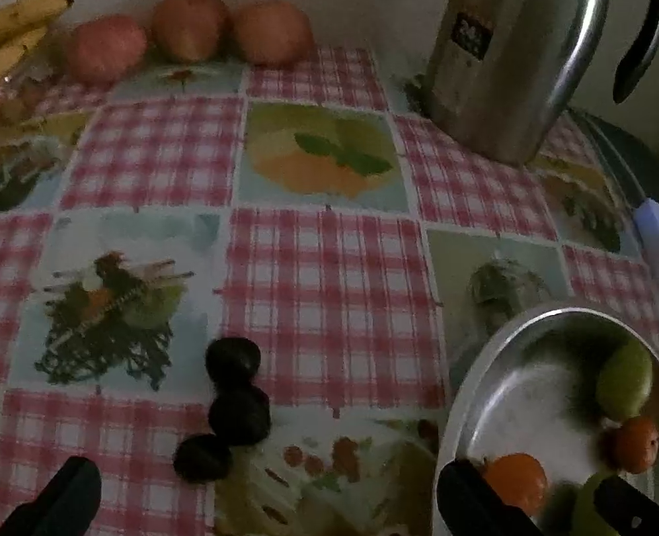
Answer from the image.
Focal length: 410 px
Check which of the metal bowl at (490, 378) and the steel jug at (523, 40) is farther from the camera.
The steel jug.
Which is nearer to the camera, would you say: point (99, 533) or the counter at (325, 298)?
Point (99, 533).
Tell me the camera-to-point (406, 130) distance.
About 12.8 in.
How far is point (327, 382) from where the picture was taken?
About 7.9 in.
